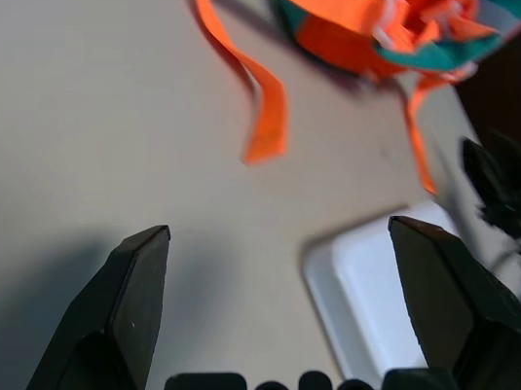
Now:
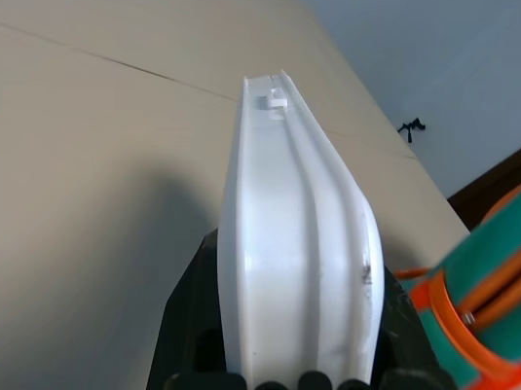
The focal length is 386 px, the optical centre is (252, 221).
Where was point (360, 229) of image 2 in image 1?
moved
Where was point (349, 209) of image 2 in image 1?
moved
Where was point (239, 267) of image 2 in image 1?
moved
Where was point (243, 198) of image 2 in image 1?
moved
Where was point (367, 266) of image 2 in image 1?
moved
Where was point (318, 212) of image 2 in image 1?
moved
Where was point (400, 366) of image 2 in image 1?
on the gripper
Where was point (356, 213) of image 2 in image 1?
moved
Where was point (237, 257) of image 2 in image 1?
moved
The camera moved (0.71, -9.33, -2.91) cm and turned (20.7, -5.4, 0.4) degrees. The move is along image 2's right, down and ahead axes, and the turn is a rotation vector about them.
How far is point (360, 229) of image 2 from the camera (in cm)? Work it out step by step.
Same point in image 1: it moved, so can't triangulate
Depth ~ 7.6 cm
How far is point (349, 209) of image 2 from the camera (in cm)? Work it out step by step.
Same point in image 1: it moved, so can't triangulate
Depth ~ 7.9 cm
